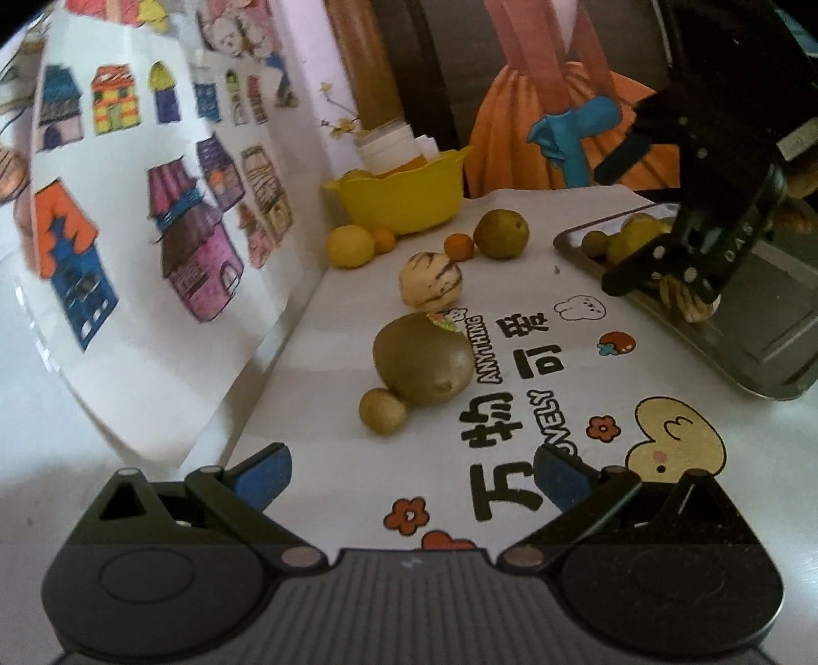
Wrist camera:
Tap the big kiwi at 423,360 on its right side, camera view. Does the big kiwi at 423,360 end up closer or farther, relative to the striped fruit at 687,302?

farther

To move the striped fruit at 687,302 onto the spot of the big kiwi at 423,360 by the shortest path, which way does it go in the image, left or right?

left

